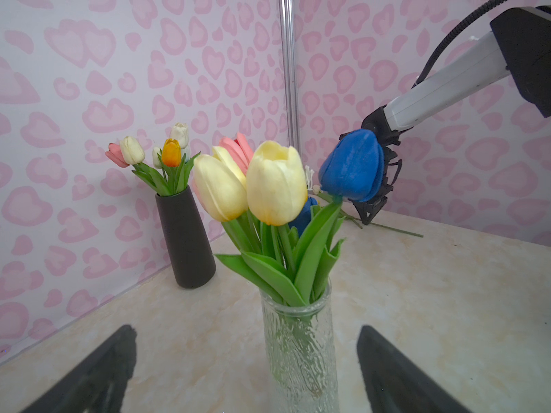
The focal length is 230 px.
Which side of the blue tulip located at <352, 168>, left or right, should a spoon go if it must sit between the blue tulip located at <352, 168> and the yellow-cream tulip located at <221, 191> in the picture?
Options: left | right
left
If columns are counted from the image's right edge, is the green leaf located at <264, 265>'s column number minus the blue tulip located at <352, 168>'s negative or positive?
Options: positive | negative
positive
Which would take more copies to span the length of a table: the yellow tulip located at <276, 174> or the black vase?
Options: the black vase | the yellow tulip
the yellow tulip
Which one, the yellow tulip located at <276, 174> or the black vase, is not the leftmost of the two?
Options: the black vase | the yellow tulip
the yellow tulip
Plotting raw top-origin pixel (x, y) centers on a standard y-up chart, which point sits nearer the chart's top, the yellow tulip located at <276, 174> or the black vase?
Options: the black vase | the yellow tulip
the black vase
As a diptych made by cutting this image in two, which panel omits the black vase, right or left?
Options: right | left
right
